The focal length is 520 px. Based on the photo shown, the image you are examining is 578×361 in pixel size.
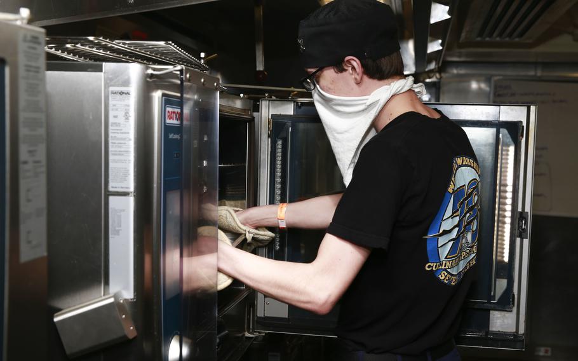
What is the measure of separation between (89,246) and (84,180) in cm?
12

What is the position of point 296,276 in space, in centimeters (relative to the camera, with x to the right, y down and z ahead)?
(2, 22, 121)

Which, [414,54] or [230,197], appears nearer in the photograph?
[230,197]

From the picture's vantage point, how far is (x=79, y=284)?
95cm

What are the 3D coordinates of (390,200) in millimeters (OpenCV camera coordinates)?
(222, 44, 1143)

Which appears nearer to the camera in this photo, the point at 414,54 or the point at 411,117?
the point at 411,117

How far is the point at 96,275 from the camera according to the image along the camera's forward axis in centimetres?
94

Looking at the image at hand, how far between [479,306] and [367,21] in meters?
1.02

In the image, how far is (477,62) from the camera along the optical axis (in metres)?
4.04

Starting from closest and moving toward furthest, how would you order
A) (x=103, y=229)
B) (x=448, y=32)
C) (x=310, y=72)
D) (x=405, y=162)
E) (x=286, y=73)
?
1. (x=103, y=229)
2. (x=405, y=162)
3. (x=310, y=72)
4. (x=448, y=32)
5. (x=286, y=73)

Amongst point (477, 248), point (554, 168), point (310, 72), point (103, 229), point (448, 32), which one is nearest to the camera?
point (103, 229)

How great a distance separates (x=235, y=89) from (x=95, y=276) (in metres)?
1.34

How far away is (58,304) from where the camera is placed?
94cm

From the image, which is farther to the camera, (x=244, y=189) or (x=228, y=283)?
(x=244, y=189)

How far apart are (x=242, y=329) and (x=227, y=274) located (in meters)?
0.83

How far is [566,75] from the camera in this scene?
397 cm

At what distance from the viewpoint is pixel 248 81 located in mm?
2471

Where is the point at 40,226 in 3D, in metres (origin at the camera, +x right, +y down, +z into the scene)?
(-0.32, 0.06, 0.68)

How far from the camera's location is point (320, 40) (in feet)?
4.40

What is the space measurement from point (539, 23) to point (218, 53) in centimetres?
149

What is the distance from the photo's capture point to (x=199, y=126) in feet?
3.57

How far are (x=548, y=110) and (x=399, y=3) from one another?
106 inches

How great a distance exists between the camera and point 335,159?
1.87m
